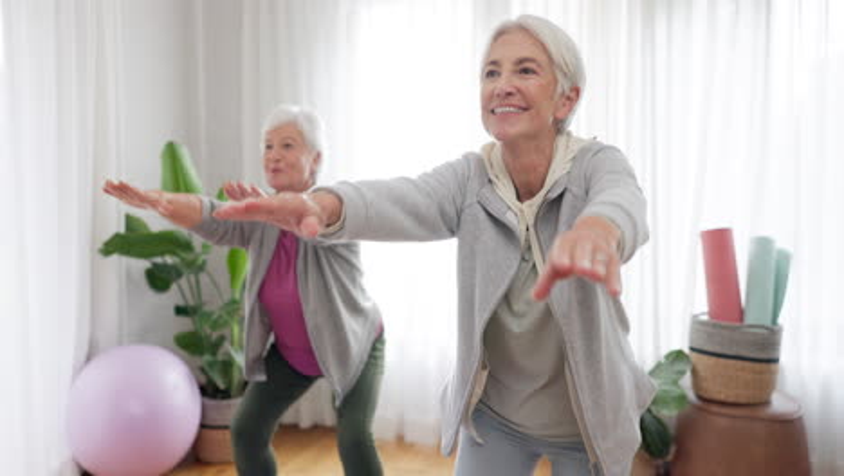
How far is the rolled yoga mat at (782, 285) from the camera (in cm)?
245.1
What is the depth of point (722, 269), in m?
2.451
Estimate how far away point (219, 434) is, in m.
2.932
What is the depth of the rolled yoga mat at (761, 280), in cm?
241.2
